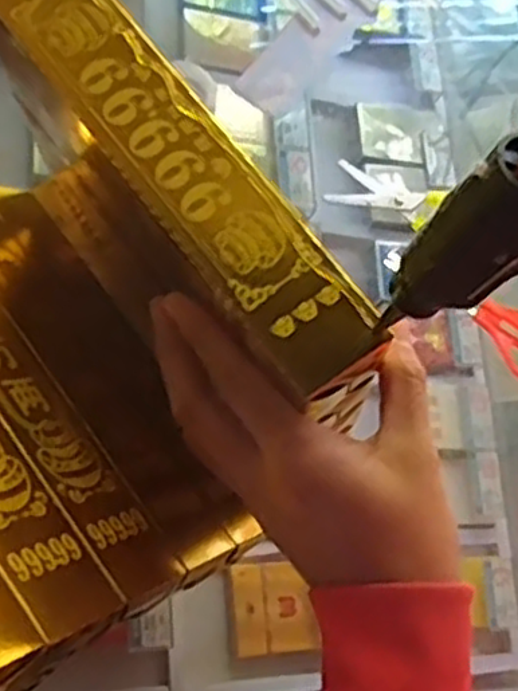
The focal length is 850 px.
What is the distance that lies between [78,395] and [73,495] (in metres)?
0.064

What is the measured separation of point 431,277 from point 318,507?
0.324 feet

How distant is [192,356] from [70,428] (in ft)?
0.224

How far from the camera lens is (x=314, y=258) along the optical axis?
31.8cm

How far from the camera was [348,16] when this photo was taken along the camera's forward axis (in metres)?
0.600

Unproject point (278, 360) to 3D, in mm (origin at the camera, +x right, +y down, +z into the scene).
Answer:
(7, 6, 306)

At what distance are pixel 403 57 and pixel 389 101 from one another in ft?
0.131

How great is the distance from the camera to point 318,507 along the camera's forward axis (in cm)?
30.8

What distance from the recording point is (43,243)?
1.537 feet

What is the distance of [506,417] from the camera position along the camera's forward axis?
693mm

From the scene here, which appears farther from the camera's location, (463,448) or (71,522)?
(463,448)

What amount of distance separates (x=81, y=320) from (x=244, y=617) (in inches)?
10.72

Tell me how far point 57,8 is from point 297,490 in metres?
0.215

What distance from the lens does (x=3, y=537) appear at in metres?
0.301

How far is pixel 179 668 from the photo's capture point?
1.893 feet

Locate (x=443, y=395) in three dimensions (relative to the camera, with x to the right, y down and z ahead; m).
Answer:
(0.152, 0.043, 0.697)

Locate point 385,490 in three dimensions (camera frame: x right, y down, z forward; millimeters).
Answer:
(48, 55, 313)

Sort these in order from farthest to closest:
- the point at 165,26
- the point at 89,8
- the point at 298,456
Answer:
the point at 165,26 → the point at 89,8 → the point at 298,456

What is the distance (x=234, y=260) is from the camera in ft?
1.036

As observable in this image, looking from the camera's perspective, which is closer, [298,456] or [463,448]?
[298,456]

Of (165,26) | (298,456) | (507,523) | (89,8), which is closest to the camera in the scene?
(298,456)

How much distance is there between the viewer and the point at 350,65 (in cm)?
80.5
